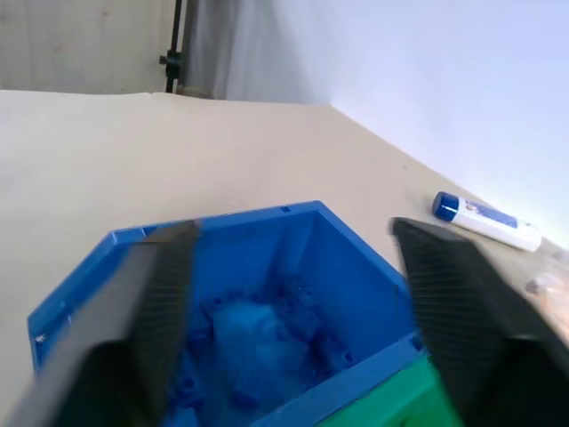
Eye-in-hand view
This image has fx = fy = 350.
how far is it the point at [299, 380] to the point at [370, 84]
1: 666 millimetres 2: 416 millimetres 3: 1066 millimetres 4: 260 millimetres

1

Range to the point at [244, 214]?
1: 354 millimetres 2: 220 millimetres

2

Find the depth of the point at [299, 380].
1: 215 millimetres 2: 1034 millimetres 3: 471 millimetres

1

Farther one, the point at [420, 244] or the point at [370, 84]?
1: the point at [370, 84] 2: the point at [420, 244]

1

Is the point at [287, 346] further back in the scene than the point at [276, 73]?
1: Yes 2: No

2

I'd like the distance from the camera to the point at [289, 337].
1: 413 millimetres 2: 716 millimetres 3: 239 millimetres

3

